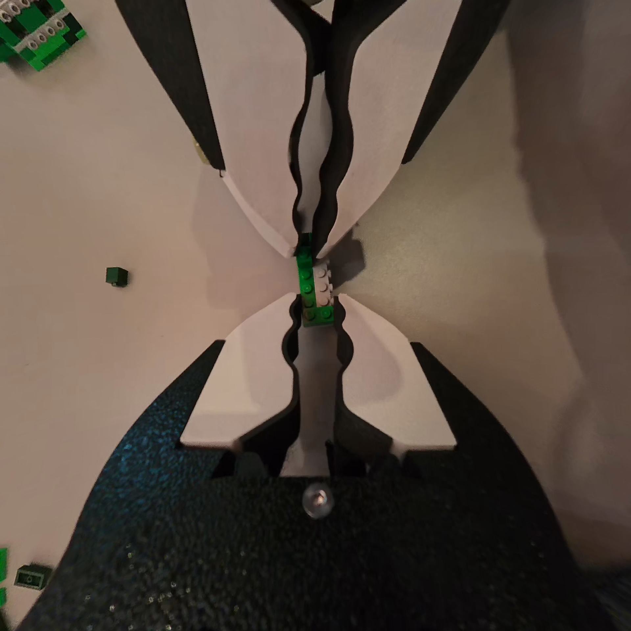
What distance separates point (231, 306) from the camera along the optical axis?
166 millimetres

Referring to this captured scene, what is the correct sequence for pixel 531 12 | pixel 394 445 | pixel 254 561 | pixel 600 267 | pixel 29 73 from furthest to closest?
pixel 29 73
pixel 531 12
pixel 600 267
pixel 394 445
pixel 254 561

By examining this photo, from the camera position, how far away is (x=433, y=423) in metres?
0.068

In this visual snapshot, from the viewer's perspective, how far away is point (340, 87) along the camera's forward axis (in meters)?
0.074

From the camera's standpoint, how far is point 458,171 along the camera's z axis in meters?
0.168

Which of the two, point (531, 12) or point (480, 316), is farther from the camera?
point (531, 12)

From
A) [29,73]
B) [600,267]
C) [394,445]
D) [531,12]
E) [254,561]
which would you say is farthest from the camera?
[29,73]

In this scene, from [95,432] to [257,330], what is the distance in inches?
5.55

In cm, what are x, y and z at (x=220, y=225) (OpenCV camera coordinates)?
(-6.2, -5.9, 17.4)

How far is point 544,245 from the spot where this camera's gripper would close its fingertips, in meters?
0.140

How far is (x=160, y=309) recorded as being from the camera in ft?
0.553

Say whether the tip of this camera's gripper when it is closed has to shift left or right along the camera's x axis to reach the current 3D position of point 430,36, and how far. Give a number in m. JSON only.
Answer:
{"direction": "right", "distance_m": 0.030}

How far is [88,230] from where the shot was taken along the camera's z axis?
0.593 ft

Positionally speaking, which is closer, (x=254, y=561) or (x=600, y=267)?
(x=254, y=561)

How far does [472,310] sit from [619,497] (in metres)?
0.116

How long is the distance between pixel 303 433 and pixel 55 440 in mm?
151

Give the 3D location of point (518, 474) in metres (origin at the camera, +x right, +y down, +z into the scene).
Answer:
(0.044, 0.034, 0.057)

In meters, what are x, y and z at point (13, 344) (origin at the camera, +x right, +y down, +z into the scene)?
(-0.196, 0.019, 0.172)

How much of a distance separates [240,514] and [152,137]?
0.779 feet

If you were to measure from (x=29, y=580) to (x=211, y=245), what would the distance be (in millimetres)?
211

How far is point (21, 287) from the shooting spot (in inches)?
6.99

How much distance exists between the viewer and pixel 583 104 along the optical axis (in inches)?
6.61

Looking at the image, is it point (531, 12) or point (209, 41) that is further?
point (531, 12)

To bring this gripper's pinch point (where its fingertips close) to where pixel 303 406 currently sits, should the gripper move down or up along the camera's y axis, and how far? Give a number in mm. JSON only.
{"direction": "down", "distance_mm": 62}

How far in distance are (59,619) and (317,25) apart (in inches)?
5.59

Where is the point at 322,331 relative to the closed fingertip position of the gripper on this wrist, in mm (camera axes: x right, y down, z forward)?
(4, 19, 15)

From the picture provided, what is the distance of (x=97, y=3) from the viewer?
0.690 feet
